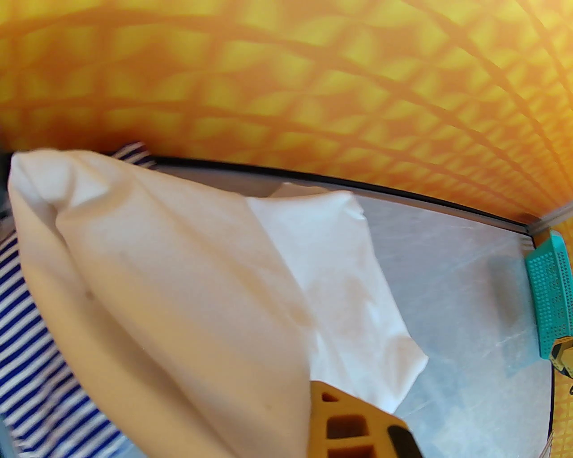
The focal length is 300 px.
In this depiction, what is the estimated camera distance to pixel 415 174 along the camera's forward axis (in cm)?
35.9

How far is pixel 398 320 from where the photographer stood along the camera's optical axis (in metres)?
0.276

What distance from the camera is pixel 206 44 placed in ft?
0.511

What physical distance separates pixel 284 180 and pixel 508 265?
0.536 meters

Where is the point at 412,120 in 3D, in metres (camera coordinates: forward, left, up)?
(0.255, -0.122, 0.113)

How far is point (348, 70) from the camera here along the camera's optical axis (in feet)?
0.635

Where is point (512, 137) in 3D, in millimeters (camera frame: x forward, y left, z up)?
(284, -294, 131)

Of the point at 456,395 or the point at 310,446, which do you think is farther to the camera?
the point at 456,395

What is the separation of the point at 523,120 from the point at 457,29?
19.5 centimetres

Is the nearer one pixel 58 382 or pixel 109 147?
pixel 58 382

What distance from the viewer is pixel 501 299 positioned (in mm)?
447

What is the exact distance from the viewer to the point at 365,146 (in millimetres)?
290

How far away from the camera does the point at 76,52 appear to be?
0.406 ft

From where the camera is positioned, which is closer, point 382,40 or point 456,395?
point 382,40

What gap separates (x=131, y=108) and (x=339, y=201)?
0.205 m

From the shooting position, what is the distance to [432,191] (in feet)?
1.361

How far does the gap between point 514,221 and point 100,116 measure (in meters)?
0.897

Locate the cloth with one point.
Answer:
[180,290]
